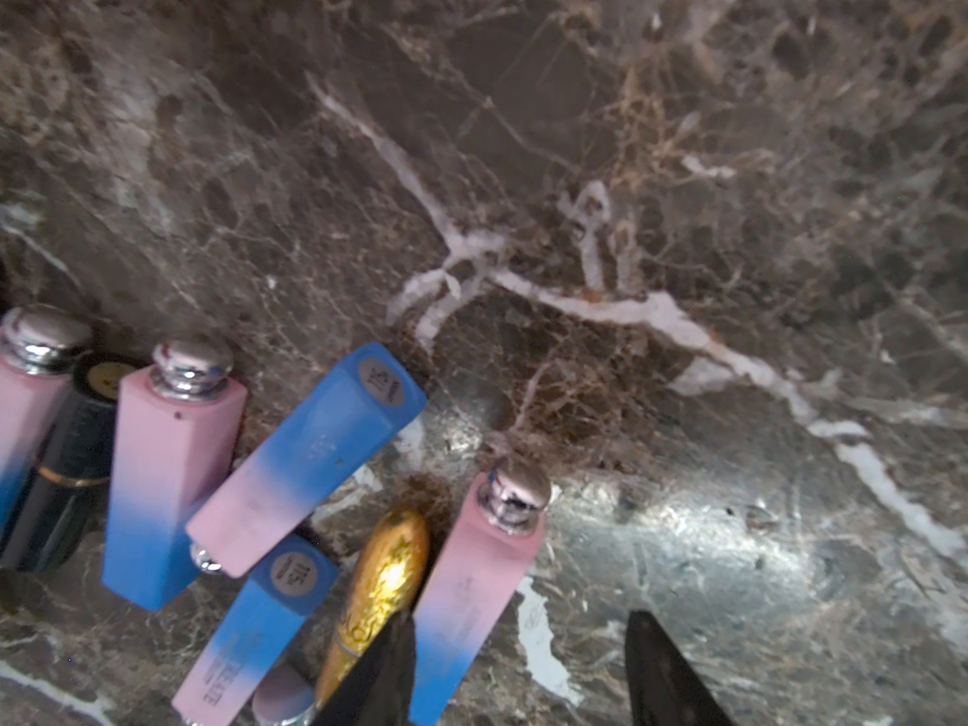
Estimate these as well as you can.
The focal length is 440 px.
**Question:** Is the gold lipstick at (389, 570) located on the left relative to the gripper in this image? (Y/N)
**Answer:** Y

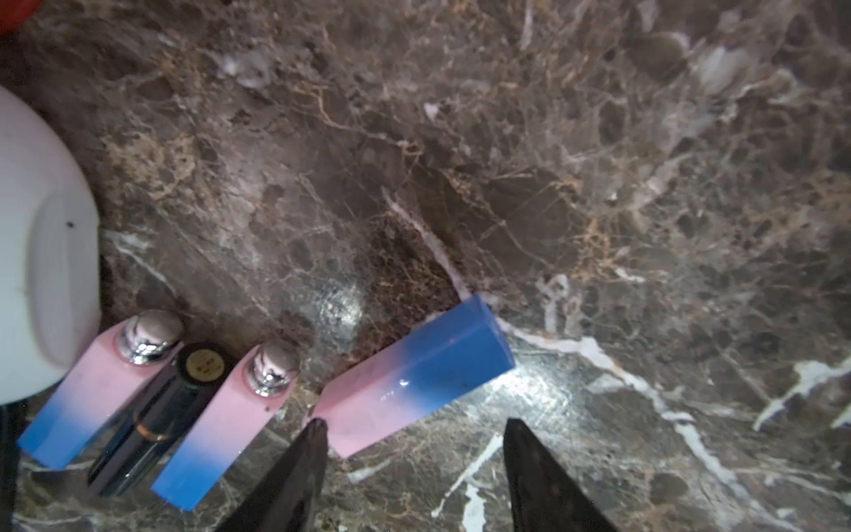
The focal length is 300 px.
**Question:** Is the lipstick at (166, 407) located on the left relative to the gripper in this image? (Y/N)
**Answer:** Y

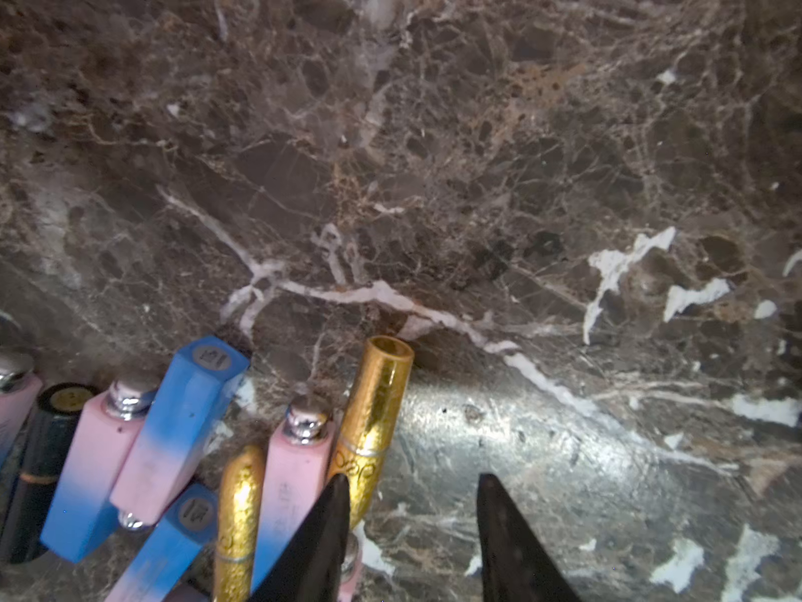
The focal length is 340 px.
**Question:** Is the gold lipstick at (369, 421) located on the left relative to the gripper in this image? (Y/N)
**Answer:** Y

